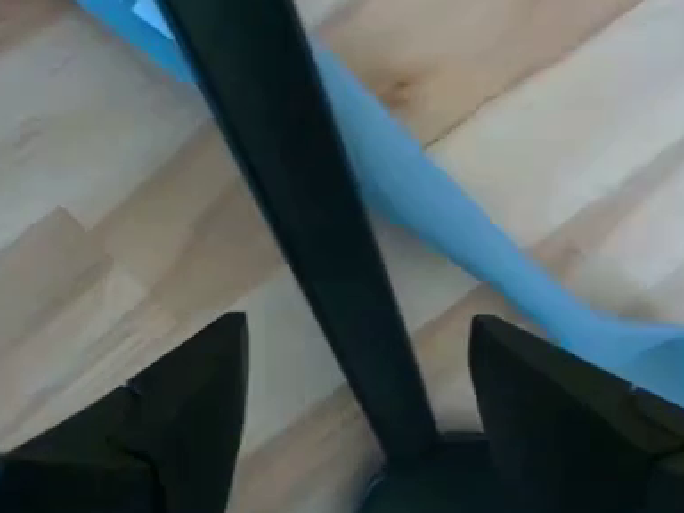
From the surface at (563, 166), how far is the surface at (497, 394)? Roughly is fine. 82 mm
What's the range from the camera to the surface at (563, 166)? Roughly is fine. 155 mm
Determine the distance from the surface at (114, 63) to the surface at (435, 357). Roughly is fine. 117 mm
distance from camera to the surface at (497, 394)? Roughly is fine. 95 mm
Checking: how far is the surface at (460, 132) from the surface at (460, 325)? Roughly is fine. 57 mm
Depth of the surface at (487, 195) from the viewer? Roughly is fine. 150 mm
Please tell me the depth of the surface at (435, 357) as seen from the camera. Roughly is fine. 171 mm
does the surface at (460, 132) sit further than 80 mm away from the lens yes
